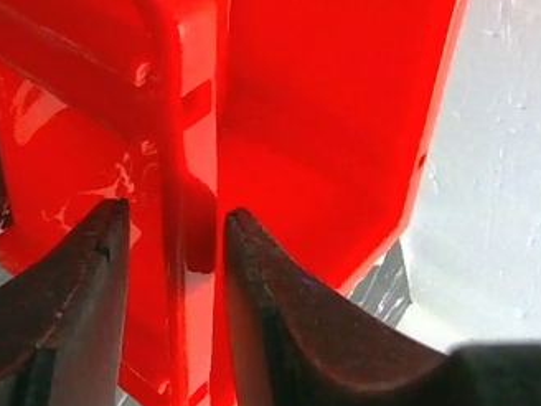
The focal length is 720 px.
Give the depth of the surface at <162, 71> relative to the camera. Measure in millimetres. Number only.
102
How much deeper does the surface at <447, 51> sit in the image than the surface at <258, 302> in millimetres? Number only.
116
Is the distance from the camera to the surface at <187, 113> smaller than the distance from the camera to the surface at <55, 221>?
yes
